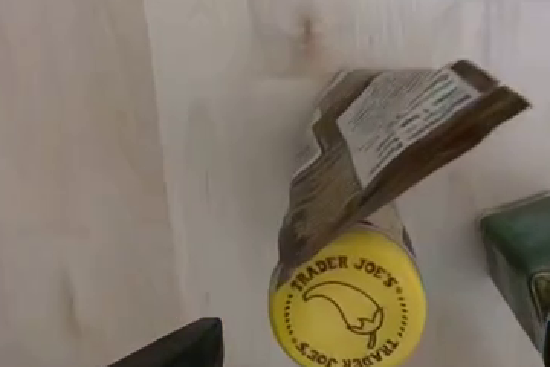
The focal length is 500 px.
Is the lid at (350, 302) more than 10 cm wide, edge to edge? no
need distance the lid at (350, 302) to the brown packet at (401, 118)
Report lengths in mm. Roughly 58 mm in a straight line.
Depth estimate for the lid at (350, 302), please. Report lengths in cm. 14.4 cm.
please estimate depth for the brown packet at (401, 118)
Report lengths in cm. It's roughly 15.2 cm from the lens.
